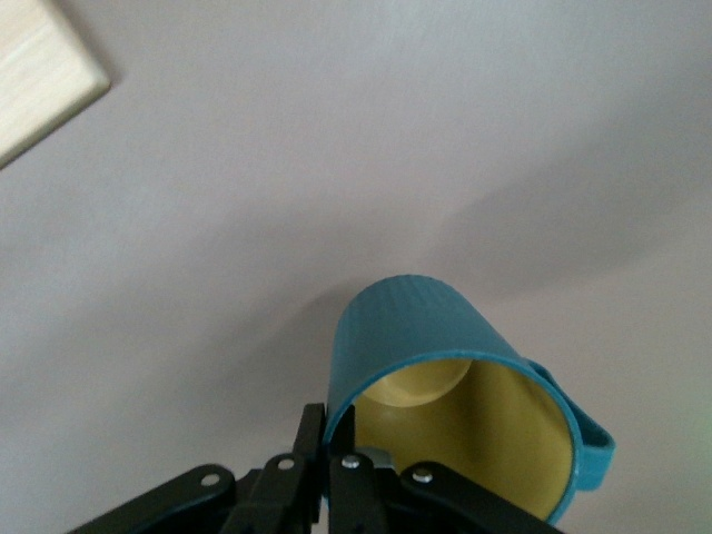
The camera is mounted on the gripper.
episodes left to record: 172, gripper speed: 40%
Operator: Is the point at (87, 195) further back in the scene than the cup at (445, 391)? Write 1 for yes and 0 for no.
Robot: 1
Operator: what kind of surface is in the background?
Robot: It's a plain, smooth, light grey surface.
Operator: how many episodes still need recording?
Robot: 172 episodes
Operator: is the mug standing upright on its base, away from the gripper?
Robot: no
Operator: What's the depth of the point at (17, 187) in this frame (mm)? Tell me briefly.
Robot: 299 mm.
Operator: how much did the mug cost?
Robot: can't tell from the photo
